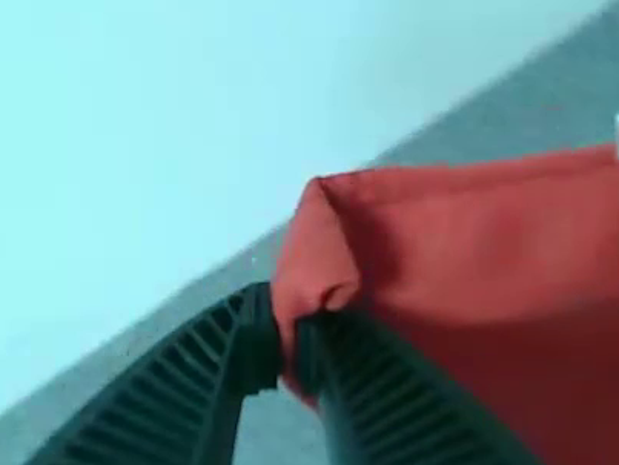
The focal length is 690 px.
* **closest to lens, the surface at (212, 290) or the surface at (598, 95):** The surface at (598, 95)
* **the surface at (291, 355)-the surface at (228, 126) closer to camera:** The surface at (291, 355)
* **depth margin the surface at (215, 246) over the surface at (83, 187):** 8 centimetres
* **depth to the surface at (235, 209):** 55 centimetres
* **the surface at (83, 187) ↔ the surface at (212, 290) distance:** 13 centimetres
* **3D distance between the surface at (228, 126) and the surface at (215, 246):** 11 centimetres
